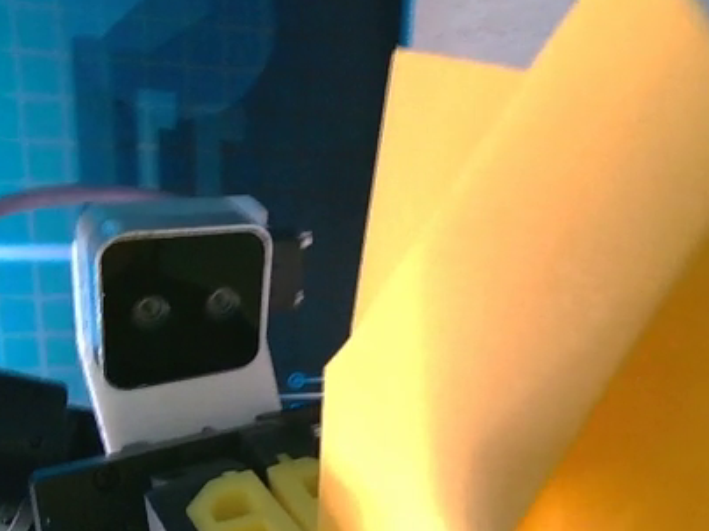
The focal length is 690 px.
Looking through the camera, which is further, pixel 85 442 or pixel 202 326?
pixel 85 442

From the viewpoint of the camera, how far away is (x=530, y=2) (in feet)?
1.386

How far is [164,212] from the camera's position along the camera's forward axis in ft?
0.566

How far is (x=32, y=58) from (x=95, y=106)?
60 millimetres

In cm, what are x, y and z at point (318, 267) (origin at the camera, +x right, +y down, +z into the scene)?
(-3.6, 0.3, 71.2)

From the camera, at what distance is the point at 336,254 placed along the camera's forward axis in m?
0.713

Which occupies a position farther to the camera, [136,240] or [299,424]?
[299,424]

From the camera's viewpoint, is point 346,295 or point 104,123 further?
point 346,295

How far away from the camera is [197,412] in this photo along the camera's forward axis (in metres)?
0.190

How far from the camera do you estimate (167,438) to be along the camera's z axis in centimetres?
18.8

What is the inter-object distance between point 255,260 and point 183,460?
0.055m

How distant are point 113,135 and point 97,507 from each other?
0.543 metres

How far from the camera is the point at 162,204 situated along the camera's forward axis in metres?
0.178

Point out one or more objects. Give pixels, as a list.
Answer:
- paper [639, 339]

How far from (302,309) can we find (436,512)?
611 millimetres

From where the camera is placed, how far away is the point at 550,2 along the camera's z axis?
40.1 cm

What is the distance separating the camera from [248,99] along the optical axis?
67.3cm

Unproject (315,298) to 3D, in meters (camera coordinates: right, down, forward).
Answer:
(-0.040, 0.035, 0.717)
